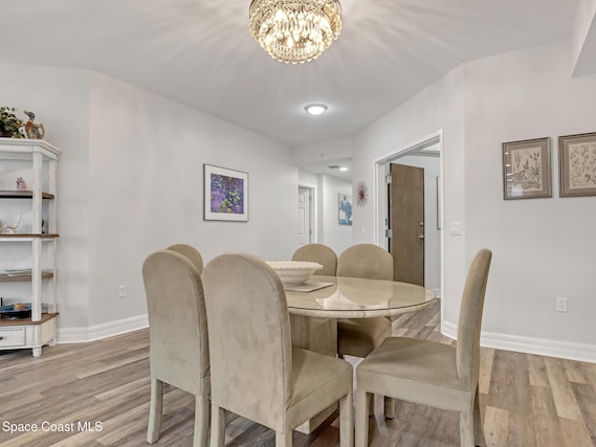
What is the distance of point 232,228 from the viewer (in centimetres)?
491

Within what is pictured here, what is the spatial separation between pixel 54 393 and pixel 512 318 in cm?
346

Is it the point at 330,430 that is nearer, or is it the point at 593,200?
the point at 330,430

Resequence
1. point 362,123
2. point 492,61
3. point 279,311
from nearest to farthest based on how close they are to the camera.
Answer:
point 279,311 → point 492,61 → point 362,123

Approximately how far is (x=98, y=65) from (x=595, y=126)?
4194 mm

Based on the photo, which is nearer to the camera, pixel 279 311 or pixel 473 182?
pixel 279 311

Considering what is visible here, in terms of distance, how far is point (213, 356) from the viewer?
1393 millimetres

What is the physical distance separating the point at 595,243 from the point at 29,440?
12.7ft

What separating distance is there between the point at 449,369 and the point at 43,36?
351cm

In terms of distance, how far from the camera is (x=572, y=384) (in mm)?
2315

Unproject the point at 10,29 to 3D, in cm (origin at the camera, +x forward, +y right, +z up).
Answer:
(261, -213, 144)

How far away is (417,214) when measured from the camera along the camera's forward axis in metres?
5.25

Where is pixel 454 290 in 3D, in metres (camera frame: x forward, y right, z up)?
(3.31, 1.46, -0.63)

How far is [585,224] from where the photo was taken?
9.14 ft

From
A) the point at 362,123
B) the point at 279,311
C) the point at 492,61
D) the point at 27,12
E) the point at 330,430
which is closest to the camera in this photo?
the point at 279,311

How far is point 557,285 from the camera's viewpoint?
2.87m

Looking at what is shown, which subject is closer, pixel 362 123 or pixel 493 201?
pixel 493 201

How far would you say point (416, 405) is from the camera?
2.07 m

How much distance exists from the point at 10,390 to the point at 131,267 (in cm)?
156

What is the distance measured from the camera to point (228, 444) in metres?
1.68

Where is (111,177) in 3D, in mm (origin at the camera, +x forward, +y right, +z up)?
(3482, -1849, 457)

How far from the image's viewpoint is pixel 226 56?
9.80 ft

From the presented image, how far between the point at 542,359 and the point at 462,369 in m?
1.99
